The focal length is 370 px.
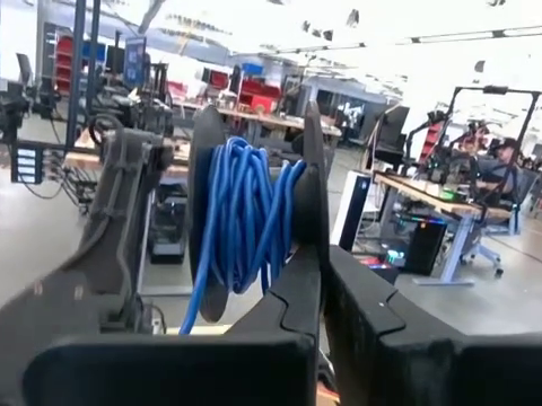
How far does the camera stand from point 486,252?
346.2cm

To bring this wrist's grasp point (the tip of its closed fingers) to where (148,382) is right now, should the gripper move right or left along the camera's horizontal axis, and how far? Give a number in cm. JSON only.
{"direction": "left", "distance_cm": 2.7}

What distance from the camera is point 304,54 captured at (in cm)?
508.7

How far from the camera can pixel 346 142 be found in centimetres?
500.1

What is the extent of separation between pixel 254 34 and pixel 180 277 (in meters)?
3.843

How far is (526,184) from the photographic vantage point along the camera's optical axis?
317.1cm

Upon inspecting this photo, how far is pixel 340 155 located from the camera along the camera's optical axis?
4950 millimetres

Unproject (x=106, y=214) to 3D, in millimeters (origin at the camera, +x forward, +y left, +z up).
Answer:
(390, 174, -12)

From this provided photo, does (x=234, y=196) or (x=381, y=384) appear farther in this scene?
(x=234, y=196)

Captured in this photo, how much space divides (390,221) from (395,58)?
248.8cm

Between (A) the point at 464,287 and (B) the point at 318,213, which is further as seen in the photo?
(A) the point at 464,287

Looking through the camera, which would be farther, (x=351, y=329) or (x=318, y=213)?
(x=318, y=213)

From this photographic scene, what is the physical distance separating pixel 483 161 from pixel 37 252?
361.4 cm

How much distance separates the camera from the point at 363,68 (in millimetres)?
4940

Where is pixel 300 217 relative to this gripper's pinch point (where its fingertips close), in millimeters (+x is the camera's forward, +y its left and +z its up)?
(3, 6, 13)

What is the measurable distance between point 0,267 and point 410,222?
3056 mm

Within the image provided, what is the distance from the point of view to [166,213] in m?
2.534

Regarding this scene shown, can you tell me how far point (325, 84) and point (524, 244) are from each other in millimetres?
3353

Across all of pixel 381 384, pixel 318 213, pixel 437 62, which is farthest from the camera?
pixel 437 62

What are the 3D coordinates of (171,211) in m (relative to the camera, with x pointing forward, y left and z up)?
(2.524, 0.687, -0.057)

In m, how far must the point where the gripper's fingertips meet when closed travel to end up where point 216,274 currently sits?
0.036

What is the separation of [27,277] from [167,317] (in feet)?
2.900

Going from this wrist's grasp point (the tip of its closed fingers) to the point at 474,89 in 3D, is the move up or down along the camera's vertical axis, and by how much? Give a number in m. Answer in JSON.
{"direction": "up", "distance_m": 1.161}

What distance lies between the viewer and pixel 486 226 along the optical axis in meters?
3.075

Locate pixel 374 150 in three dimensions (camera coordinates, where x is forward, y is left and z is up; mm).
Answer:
(3670, -1064, 542)

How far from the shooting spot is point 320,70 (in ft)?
16.577

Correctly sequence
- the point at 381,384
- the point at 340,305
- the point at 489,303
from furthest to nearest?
1. the point at 489,303
2. the point at 340,305
3. the point at 381,384
